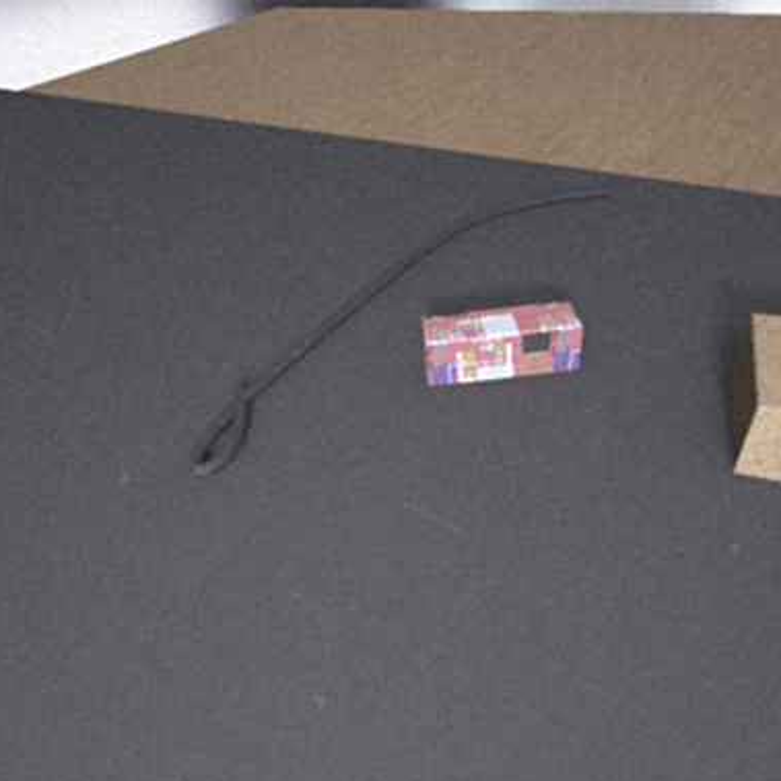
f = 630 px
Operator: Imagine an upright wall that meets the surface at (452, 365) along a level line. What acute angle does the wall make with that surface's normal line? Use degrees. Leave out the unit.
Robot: 90
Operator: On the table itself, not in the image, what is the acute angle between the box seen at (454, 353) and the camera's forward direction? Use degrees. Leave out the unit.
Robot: 89
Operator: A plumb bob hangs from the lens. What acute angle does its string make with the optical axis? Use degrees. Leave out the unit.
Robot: 50
